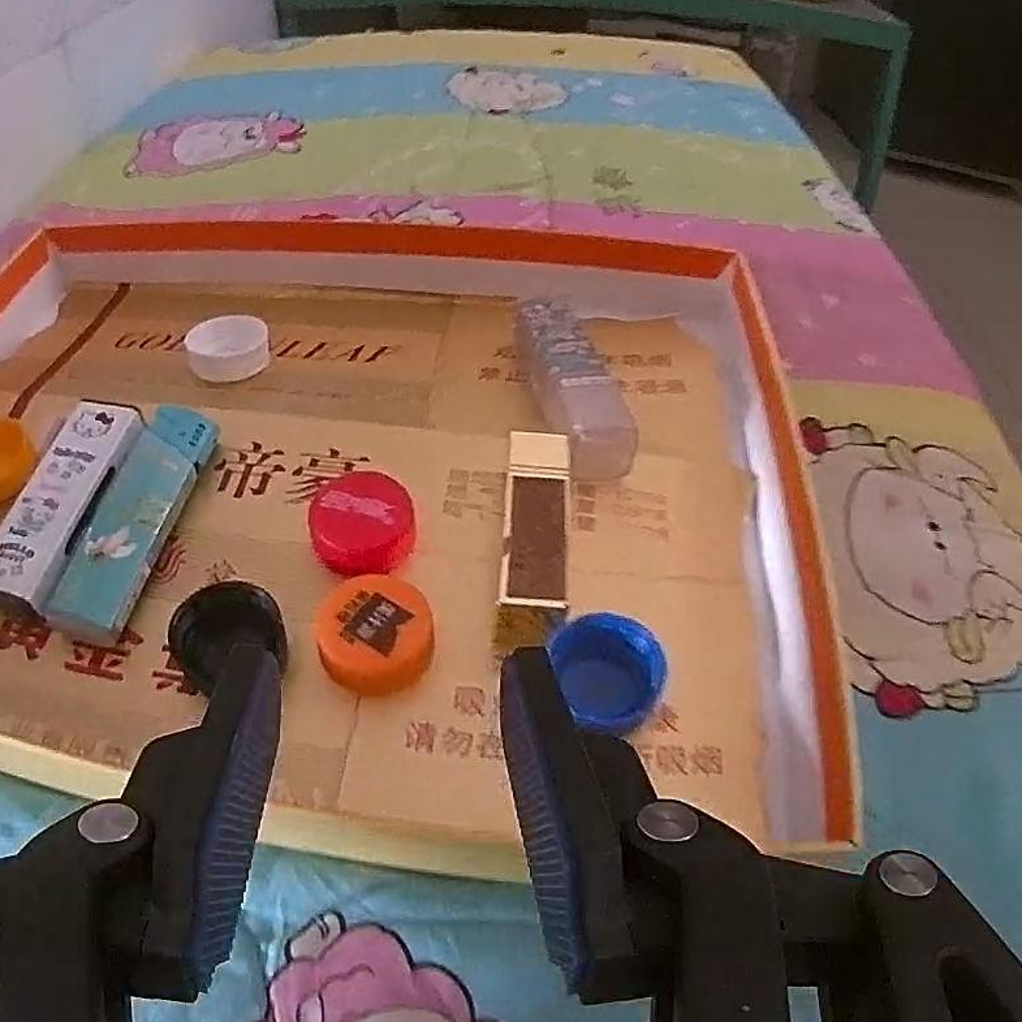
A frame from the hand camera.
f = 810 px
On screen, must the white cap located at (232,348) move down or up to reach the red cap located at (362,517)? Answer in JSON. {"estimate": "down"}
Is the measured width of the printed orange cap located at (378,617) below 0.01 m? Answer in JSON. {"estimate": false}
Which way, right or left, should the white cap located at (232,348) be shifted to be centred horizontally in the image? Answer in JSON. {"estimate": "right"}
